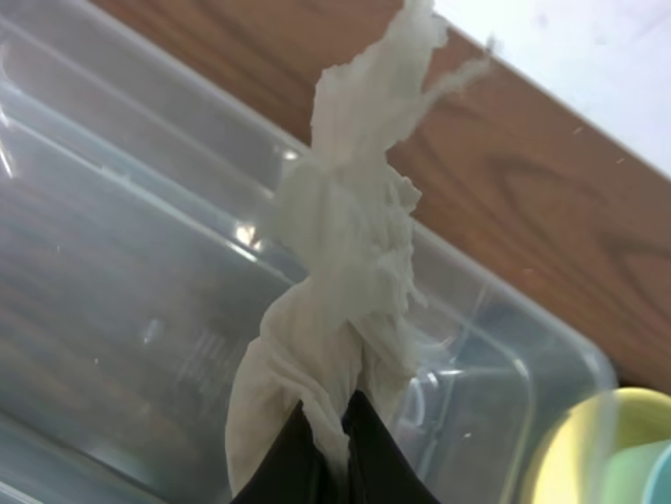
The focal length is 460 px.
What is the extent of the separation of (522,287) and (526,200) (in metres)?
0.07

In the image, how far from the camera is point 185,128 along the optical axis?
17.4 centimetres

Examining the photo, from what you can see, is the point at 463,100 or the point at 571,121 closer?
the point at 463,100

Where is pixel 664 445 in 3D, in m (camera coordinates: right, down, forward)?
(0.174, 0.102, 0.239)

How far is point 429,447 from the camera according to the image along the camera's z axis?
0.759 feet

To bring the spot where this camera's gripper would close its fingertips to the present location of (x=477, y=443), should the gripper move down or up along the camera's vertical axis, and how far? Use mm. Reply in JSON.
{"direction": "down", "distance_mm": 72}

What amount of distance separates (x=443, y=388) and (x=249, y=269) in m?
0.12

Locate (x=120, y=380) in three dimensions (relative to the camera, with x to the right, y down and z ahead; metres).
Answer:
(-0.096, 0.057, 0.201)

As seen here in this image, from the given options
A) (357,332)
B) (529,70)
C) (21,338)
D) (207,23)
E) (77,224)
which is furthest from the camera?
(529,70)

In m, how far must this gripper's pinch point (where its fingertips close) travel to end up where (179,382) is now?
0.14

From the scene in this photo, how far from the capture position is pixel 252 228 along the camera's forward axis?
241 millimetres

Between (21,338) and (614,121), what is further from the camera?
(614,121)

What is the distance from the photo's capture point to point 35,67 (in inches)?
7.51

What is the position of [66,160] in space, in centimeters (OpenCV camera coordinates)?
(-13.3, -4.5, 22.1)

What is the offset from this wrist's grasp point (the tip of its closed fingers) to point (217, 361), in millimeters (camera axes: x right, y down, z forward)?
(-55, 19, 123)

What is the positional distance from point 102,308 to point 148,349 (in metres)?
0.03

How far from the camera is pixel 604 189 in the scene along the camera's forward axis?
365 mm

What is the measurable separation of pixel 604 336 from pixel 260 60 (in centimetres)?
29.9

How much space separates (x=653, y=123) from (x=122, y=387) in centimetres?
41.8

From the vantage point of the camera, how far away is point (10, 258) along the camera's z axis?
0.20 meters

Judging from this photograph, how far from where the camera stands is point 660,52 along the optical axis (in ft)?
1.04

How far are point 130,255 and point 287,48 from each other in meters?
0.17

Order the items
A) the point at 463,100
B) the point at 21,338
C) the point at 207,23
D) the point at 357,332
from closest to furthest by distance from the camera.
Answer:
the point at 357,332 < the point at 21,338 < the point at 207,23 < the point at 463,100

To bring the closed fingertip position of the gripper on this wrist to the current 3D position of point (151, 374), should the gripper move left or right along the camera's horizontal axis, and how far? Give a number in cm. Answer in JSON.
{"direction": "left", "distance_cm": 8.2}

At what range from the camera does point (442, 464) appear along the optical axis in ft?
0.78

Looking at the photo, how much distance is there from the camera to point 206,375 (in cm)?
21.4
